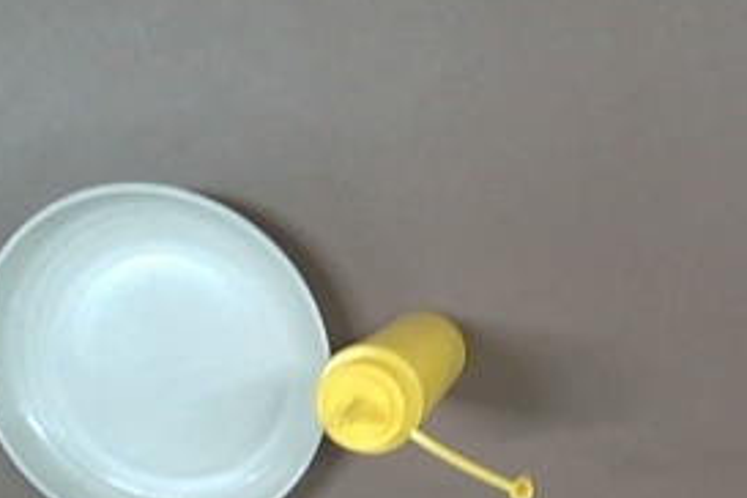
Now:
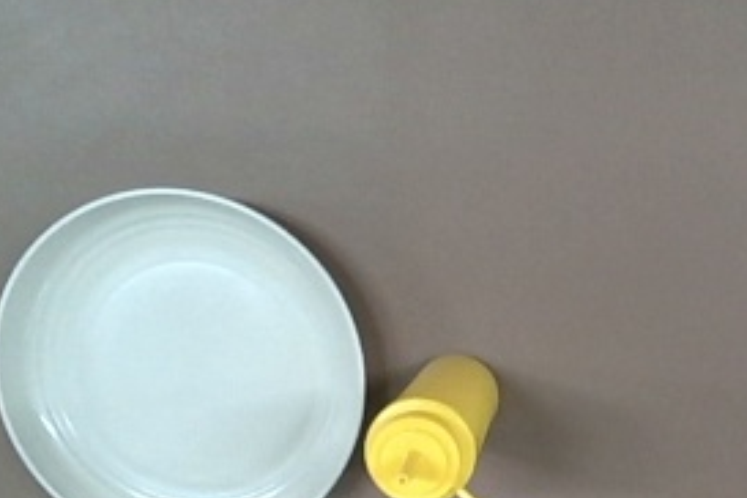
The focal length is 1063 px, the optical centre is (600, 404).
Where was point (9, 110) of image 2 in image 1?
out of view
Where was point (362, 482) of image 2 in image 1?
[346, 449]
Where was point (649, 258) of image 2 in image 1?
[592, 187]
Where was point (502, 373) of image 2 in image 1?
[465, 323]
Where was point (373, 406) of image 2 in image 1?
hidden
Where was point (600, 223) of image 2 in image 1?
[538, 159]
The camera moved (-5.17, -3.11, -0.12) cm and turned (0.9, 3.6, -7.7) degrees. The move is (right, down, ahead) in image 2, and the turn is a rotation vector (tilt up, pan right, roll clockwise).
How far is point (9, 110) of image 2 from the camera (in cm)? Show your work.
Same point in image 1: out of view, so can't triangulate
Depth by eye ≈ 55.4 cm
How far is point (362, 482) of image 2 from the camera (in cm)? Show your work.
Same point in image 1: (346, 449)
Lens distortion: small
Corrected for the turn = (346, 449) rotated by (-0.9, -3.6, 7.7) degrees = (269, 427)
Shift in x = 269 − 362 = -93 px
Pixels from centre = 269 − 600 = -331 px
Depth = (focal length × move right − pixels from centre × move ahead) ÷ shift = (1063 × (-5.17) − (-331) × (-0.12)) ÷ (-93) = (-5495.71 − 39.72) ÷ (-93) = -5535.43 ÷ (-93) = 59.5 cm
